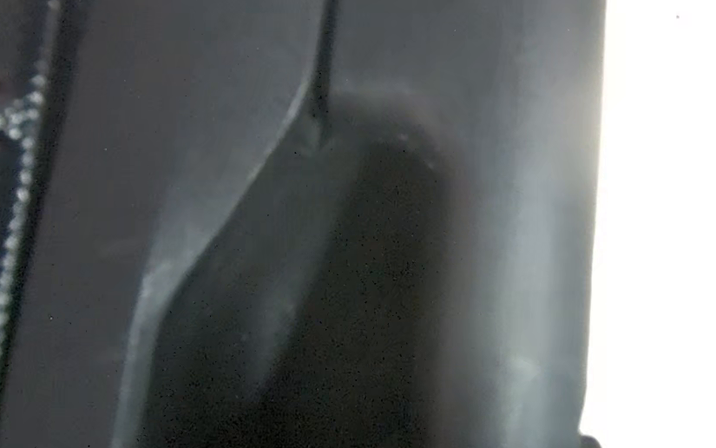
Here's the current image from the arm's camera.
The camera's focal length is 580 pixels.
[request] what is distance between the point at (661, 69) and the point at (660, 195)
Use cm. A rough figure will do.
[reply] 6 cm
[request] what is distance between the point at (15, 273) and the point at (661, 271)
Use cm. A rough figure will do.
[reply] 27 cm
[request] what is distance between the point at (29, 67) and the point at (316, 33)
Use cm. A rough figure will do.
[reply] 3 cm
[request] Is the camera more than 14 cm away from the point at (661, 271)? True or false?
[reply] True
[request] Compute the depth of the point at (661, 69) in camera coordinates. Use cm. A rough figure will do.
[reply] 26 cm
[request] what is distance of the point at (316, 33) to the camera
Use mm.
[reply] 63 mm
